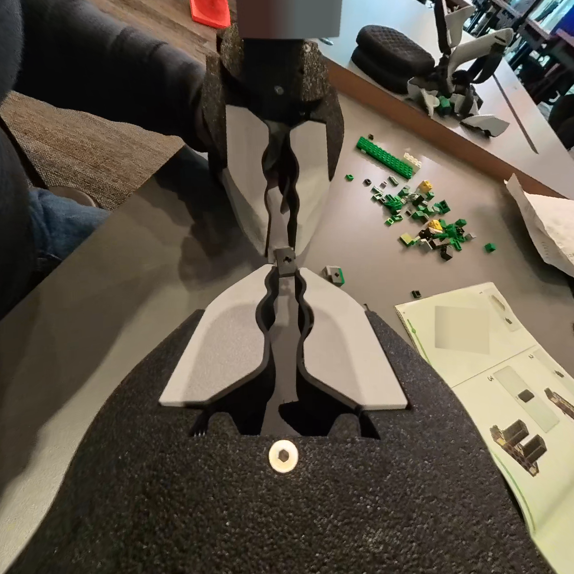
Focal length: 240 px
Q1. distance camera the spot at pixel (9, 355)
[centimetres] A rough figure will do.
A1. It's roughly 13cm from the lens.

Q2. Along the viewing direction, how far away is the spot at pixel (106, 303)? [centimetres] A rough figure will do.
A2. About 16cm.

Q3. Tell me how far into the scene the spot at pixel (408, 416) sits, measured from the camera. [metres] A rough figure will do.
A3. 0.06m or so.

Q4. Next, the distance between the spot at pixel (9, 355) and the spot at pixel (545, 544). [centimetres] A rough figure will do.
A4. Looks like 38cm.

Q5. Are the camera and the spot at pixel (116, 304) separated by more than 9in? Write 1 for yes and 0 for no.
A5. 0

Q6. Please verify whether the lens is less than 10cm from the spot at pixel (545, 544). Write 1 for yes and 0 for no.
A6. 0

